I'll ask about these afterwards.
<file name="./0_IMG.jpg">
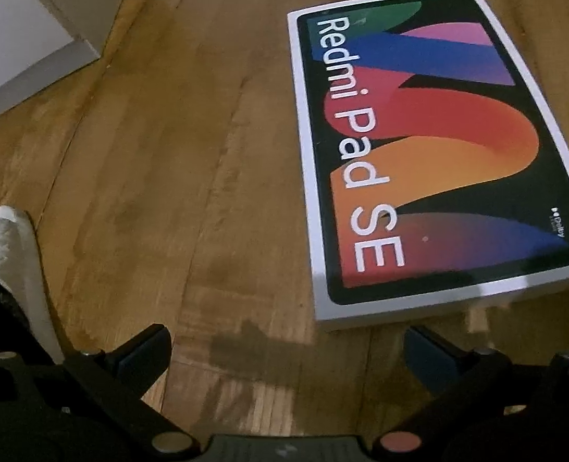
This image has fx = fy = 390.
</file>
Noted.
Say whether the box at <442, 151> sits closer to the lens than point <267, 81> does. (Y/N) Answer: Y
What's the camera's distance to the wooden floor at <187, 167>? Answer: about 0.299 m
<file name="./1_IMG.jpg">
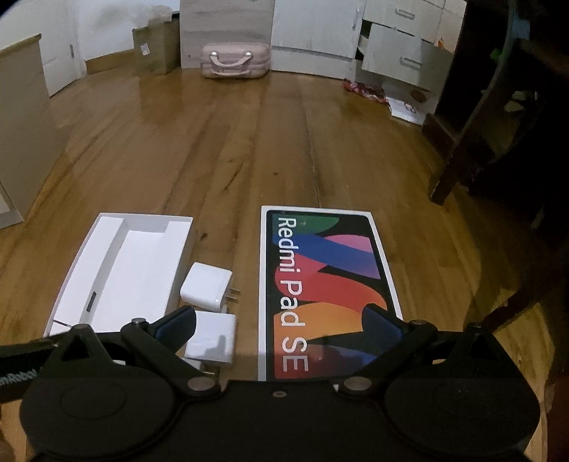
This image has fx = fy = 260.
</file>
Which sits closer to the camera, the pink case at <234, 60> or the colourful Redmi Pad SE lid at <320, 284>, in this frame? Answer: the colourful Redmi Pad SE lid
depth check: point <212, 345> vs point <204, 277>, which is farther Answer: point <204, 277>
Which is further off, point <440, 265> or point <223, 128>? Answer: point <223, 128>
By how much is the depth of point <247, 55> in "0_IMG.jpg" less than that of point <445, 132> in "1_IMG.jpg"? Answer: 0.306 m
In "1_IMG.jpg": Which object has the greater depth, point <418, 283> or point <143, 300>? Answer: point <418, 283>
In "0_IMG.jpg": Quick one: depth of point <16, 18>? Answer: about 0.307 m
